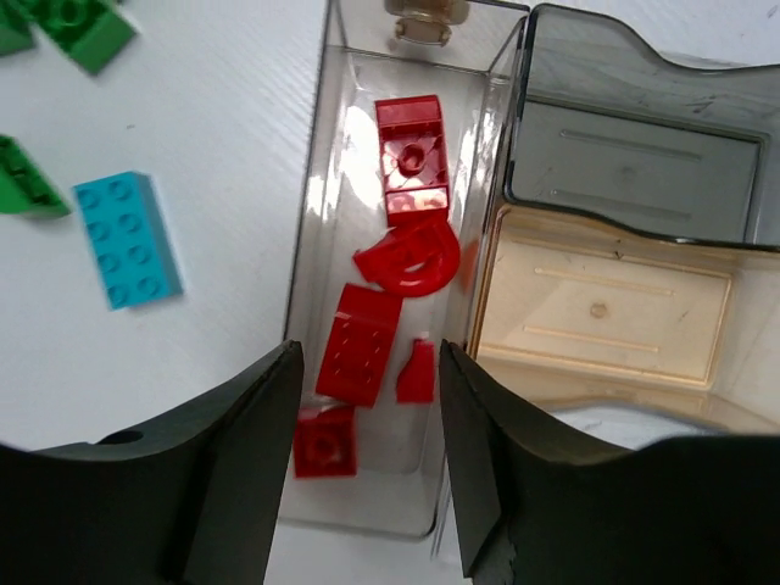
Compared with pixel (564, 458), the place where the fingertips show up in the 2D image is higher.
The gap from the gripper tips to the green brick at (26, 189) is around 19.8cm.
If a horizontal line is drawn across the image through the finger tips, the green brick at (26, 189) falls above it.
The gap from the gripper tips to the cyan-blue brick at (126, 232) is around 15.6cm.
